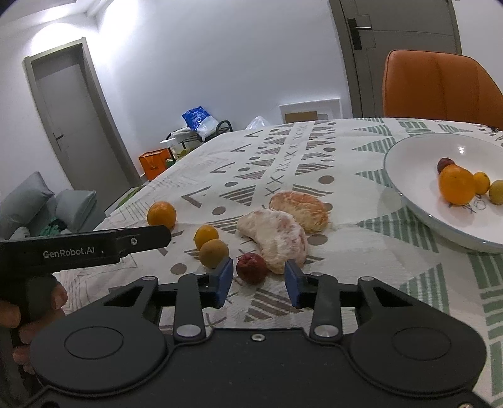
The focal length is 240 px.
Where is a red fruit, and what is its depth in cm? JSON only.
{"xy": [251, 267], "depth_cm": 17.9}
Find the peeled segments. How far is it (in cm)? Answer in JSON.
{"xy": [273, 240], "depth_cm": 20.2}
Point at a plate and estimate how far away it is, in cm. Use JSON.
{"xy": [409, 176], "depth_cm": 21.5}
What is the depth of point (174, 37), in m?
1.576
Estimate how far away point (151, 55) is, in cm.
174.7
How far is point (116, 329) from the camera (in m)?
0.050
